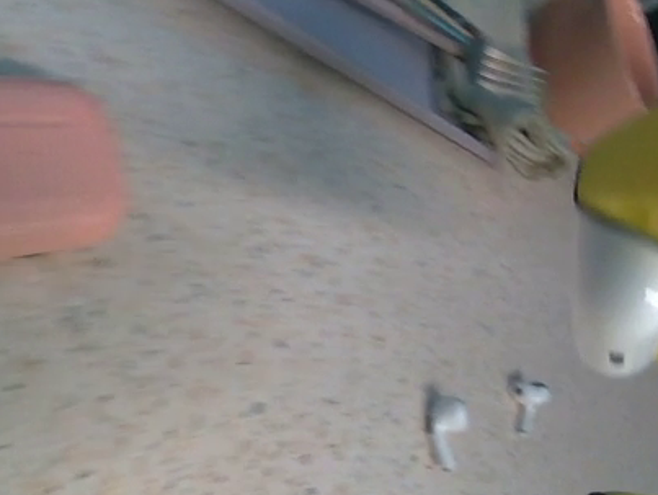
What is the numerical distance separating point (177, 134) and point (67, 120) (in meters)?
0.06

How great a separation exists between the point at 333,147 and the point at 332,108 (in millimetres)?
19

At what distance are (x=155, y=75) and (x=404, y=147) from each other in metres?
0.16

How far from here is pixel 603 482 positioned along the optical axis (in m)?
0.45

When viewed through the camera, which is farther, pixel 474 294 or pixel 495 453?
pixel 474 294

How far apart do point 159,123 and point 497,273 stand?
0.24 meters

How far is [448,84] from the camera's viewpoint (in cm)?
37.3

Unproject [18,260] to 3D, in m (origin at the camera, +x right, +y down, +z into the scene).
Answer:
(-0.081, 0.003, 0.158)

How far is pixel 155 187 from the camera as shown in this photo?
20.1 centimetres

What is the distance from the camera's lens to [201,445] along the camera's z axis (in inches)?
7.47

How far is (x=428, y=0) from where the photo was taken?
0.35 m

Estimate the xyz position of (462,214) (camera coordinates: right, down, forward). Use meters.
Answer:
(0.075, -0.018, 0.370)

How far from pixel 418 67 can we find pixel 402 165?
0.07 m

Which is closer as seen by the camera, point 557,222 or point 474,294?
point 474,294

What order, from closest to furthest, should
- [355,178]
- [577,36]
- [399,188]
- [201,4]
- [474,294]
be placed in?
1. [201,4]
2. [355,178]
3. [399,188]
4. [474,294]
5. [577,36]

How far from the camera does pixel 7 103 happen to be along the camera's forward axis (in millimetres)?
145

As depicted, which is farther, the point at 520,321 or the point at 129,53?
the point at 520,321

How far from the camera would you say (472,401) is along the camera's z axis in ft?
1.08

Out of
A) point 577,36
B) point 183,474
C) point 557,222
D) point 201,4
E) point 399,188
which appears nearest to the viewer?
point 183,474

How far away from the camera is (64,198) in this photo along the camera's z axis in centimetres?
15.2

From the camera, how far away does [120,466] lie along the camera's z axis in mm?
166

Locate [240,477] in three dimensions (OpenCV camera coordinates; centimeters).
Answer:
(-2.8, 7.4, 19.9)
